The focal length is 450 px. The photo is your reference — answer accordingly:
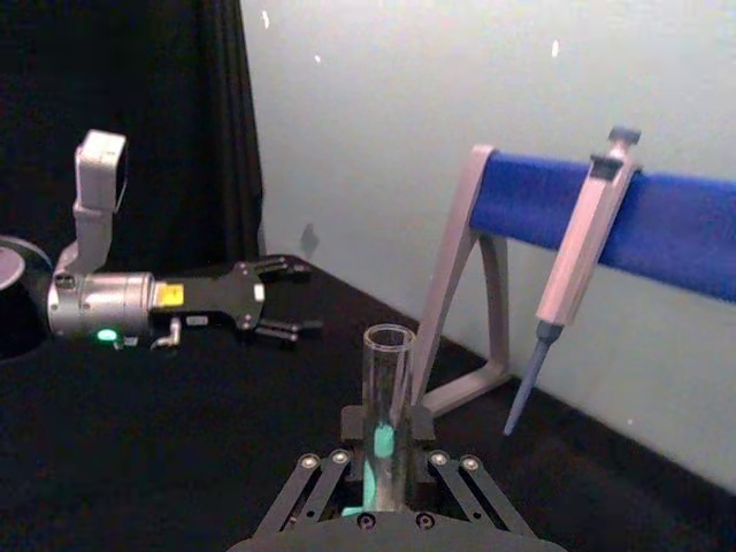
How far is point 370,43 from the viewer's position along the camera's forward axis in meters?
0.639

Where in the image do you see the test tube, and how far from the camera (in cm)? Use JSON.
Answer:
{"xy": [386, 392], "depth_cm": 13.8}

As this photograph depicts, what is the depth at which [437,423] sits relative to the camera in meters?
0.462

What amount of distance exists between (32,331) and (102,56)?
2.125 feet

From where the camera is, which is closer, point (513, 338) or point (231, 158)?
point (513, 338)

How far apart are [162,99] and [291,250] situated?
15.23 inches

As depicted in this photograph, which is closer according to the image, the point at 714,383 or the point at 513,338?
the point at 714,383

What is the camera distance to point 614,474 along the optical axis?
0.402 meters

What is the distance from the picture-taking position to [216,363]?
553 millimetres

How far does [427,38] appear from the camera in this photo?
0.558 metres

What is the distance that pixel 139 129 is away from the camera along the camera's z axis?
2.845 feet

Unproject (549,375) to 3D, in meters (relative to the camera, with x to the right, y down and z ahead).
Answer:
(0.210, 0.113, 0.516)

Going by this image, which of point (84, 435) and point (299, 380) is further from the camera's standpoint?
point (299, 380)

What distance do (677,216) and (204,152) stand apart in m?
0.893

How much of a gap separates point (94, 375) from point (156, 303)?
8.13 inches

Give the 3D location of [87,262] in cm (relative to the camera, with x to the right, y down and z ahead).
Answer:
(-21.4, -1.1, 34.7)

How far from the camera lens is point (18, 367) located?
527 millimetres

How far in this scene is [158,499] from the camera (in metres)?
0.359
